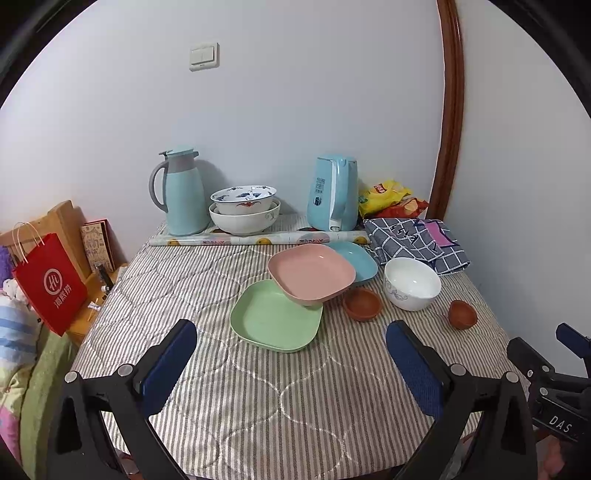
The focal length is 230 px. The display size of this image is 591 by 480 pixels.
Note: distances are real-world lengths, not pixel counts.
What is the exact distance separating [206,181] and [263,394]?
0.61m

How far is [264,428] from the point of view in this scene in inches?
8.86

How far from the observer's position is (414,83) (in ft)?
1.62

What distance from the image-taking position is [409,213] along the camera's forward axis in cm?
55.2

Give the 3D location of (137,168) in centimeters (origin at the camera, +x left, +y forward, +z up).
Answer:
(51.1, 58.6, 29.3)

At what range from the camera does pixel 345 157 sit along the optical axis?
1.706 ft

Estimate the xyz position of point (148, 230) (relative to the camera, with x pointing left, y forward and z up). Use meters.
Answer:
(0.528, 0.713, 0.096)

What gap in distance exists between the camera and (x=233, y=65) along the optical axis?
45.6 centimetres

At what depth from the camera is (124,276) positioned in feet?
1.47

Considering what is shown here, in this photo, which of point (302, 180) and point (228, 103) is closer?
point (228, 103)

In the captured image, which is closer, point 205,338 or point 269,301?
point 205,338

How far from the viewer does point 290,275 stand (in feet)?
1.38

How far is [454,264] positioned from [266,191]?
558 mm

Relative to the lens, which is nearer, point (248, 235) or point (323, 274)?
point (323, 274)

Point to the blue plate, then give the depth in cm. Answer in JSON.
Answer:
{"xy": [360, 259], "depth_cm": 49.9}

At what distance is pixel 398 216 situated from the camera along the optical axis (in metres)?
0.59

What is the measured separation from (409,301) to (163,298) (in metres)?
0.47

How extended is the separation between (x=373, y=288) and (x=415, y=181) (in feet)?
1.64
